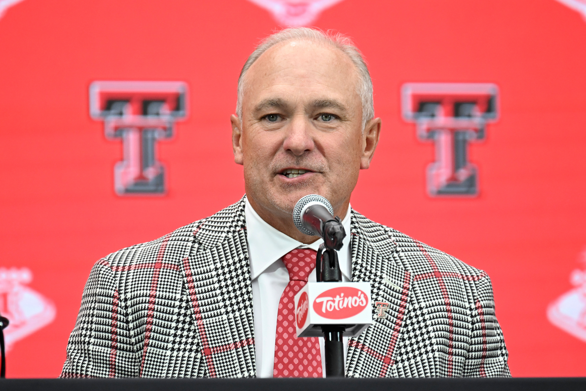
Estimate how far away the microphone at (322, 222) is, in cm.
454.0
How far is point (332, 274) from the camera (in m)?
4.504
